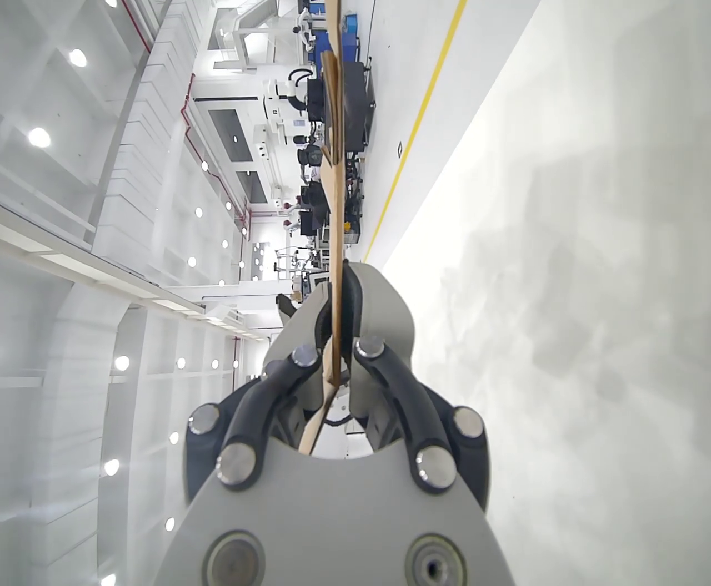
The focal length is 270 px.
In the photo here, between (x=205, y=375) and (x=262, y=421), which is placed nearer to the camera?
(x=262, y=421)

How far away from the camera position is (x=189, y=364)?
577.3 cm

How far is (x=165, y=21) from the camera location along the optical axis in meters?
4.822

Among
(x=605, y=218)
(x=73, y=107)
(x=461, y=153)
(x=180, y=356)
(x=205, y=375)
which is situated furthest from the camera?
(x=205, y=375)

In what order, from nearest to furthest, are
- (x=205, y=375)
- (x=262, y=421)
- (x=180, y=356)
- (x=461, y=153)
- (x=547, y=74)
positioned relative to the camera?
(x=262, y=421), (x=547, y=74), (x=461, y=153), (x=180, y=356), (x=205, y=375)

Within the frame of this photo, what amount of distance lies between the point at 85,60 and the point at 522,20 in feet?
19.612

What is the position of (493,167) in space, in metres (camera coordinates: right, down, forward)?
(0.158, -0.125, 0.276)

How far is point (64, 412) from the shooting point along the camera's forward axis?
3220mm

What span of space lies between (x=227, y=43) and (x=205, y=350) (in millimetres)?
7028

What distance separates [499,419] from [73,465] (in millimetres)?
5427

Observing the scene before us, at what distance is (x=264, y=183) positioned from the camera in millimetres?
7367

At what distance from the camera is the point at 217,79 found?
5.511 m

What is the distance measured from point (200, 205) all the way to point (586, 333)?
747.8 centimetres

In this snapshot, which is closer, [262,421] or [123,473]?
[262,421]

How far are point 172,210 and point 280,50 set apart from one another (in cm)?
409.1

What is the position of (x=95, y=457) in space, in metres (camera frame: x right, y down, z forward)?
(-3.714, 2.583, 3.543)

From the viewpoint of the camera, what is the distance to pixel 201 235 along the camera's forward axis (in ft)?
20.912

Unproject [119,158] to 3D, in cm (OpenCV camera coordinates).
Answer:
(-384.9, -210.9, 420.3)

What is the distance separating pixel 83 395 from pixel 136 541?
2.608 metres

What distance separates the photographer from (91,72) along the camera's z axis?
12.299ft

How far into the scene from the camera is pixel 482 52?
121.3 cm

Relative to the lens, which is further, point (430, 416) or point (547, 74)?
point (547, 74)

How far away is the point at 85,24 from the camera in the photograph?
11.197 feet
